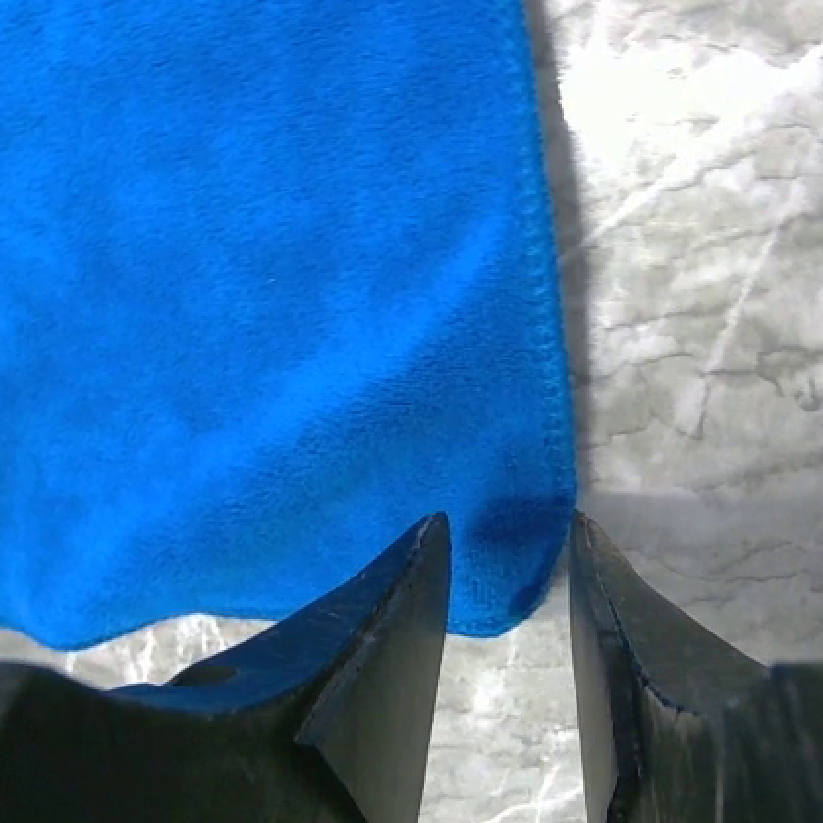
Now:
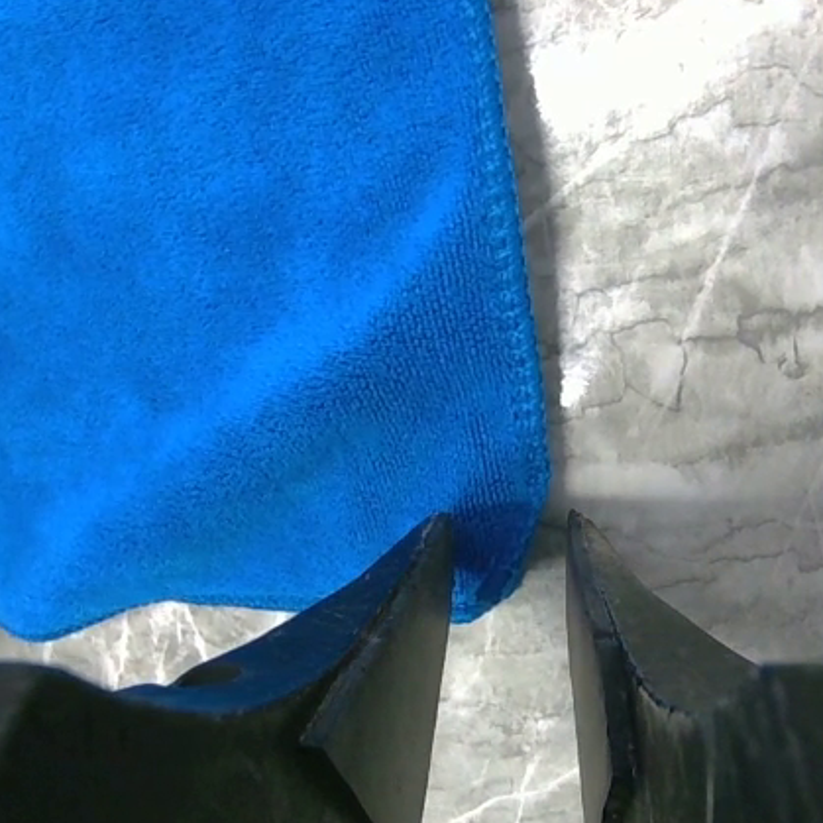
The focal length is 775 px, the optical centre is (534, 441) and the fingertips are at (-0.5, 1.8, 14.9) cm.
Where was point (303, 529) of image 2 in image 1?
[336, 545]
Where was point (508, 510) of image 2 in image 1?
[536, 530]
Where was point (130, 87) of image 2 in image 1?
[183, 126]
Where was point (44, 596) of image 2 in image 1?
[78, 607]
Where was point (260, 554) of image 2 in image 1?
[292, 569]
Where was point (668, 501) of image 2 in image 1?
[689, 524]
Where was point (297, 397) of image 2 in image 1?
[339, 421]
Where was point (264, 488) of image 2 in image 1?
[301, 506]
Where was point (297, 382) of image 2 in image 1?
[339, 406]
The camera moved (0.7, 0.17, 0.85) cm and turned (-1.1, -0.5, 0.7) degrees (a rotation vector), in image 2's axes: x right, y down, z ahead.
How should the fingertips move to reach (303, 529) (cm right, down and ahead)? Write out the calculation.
Match in image 1: (336, 545)
Lens distortion: small
Without the rotation = (336, 545) rotated by (1.1, 0.5, -0.7) degrees = (345, 532)
Parallax in x = 345 − 303 = 42 px
Pixels from centre = 345 − 534 = -189 px
Depth = (focal length × move right − pixels from centre × move ahead) / parallax = (775 × 0.7 − (-189) × 0.85) / 42 = (542.5 − (-160.65)) / 42 = 703.15 / 42 = 16.7 cm
Right of the camera = (x − centre x) × depth / focal length = (303 − 534) × 16.7 / 775 = -5.0 cm
Down from the camera = (y − centre y) × depth / focal length = (529 − 441) × 16.7 / 775 = 1.9 cm
From the fingertips = (right, down, depth) − fingertips = (-5.0, 1.9, 16.7) − (-0.5, 1.8, 14.9) = (-4.5, 0.1, 1.8) cm
If I closed now, would that point be between the fingertips? maybe
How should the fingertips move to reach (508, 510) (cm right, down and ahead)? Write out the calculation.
Match in image 1: (536, 530)
Lens distortion: small
Without the rotation = (536, 530) rotated by (1.1, 0.5, -0.7) degrees = (544, 515)
Parallax in x = 544 − 508 = 36 px
Pixels from centre = 544 − 534 = 10 px
Depth = (focal length × move right − pixels from centre × move ahead) / parallax = (775 × 0.7 − 10 × 0.85) / 36 = (542.5 − 8.5) / 36 = 534 / 36 = 14.8 cm
Right of the camera = (x − centre x) × depth / focal length = (508 − 534) × 14.8 / 775 = -0.5 cm
Down from the camera = (y − centre y) × depth / focal length = (510 − 441) × 14.8 / 775 = 1.3 cm
From the fingertips = (right, down, depth) − fingertips = (-0.5, 1.3, 14.8) − (-0.5, 1.8, 14.9) = (0.0, -0.5, -0.1) cm
If I closed now, would that point be between the fingertips? yes
